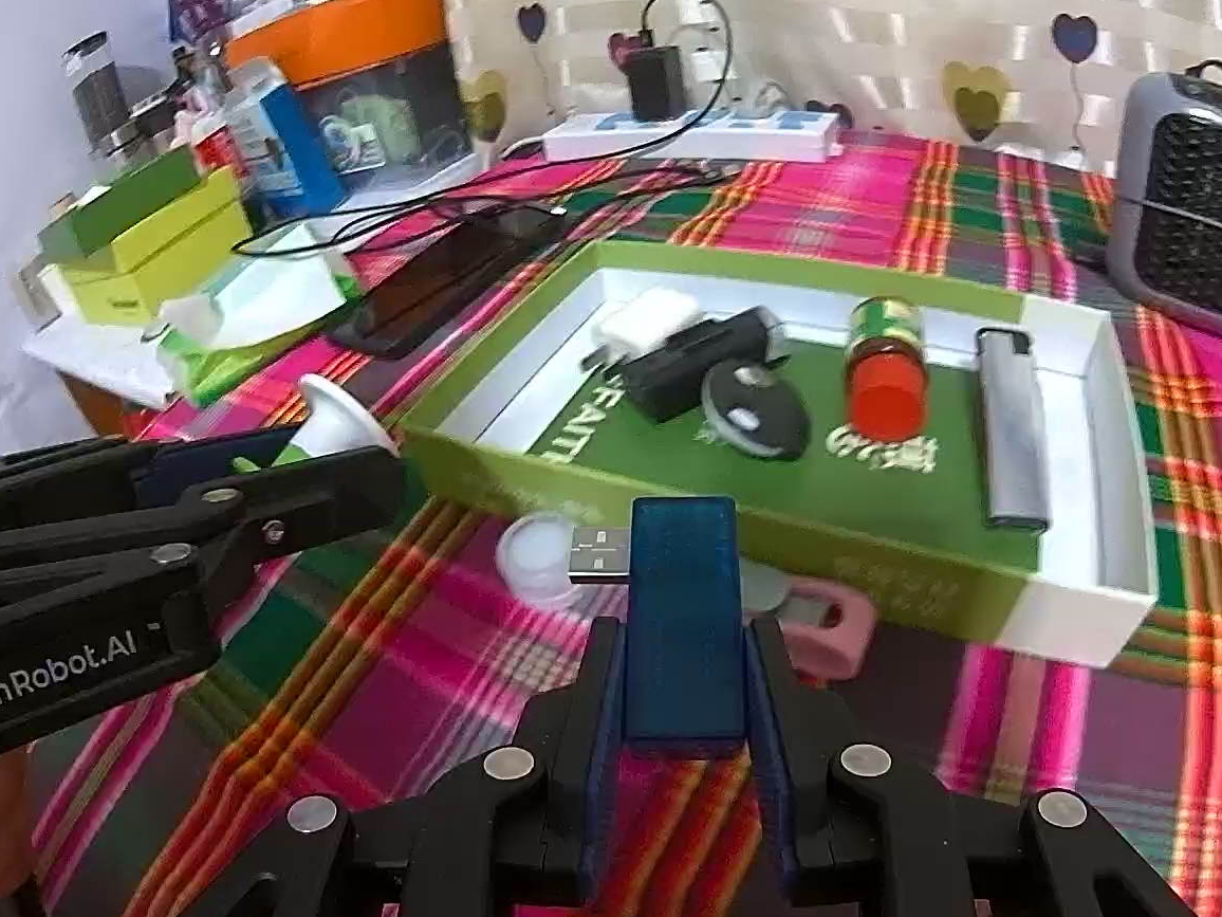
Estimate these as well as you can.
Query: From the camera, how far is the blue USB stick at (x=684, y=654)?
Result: About 4.4 inches
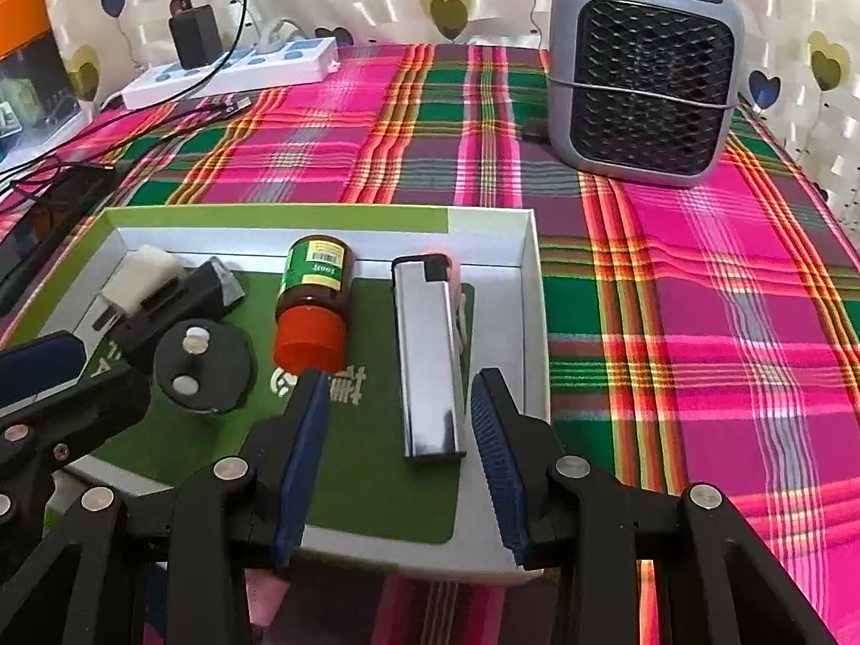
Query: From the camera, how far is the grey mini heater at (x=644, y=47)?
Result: About 7.7 inches
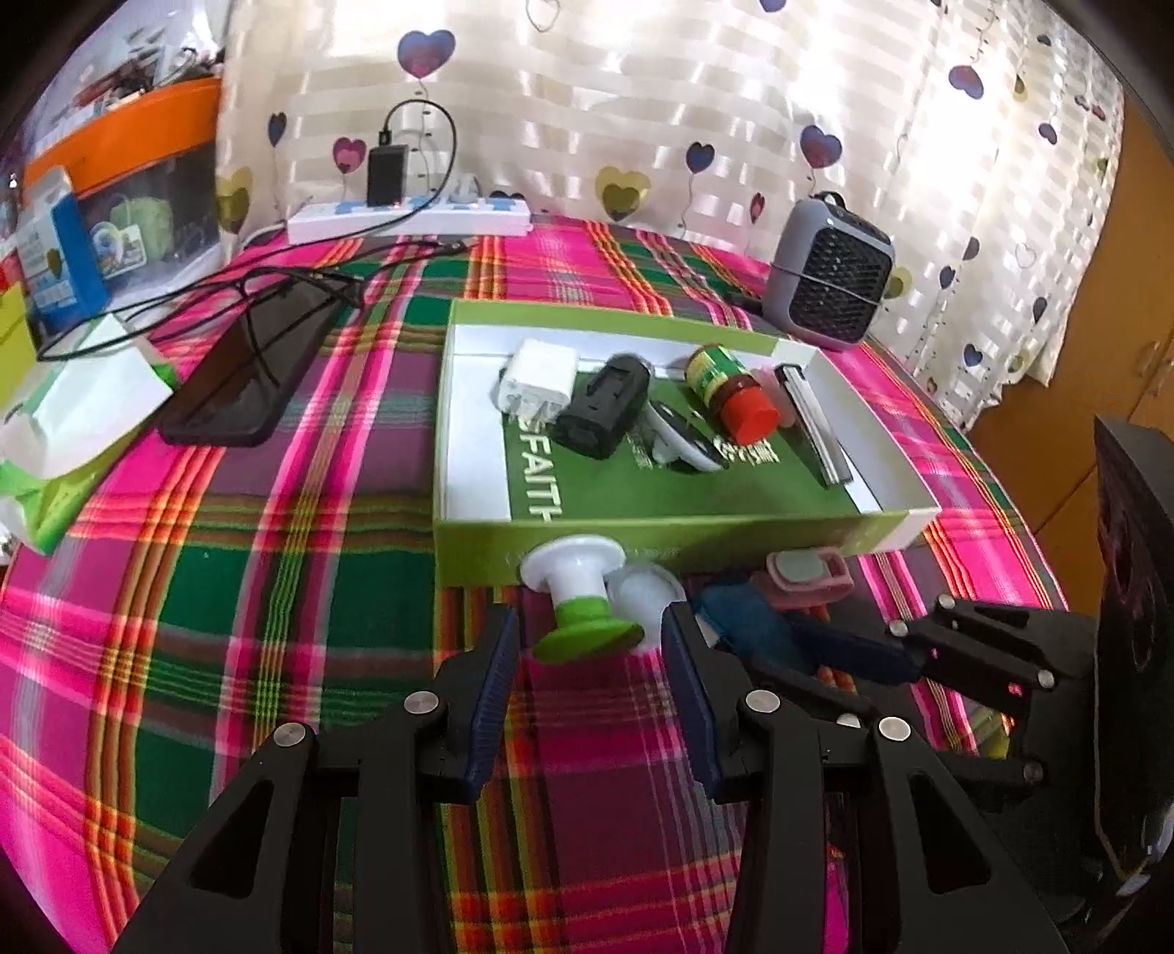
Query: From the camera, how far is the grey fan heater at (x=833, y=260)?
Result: About 11.8 inches
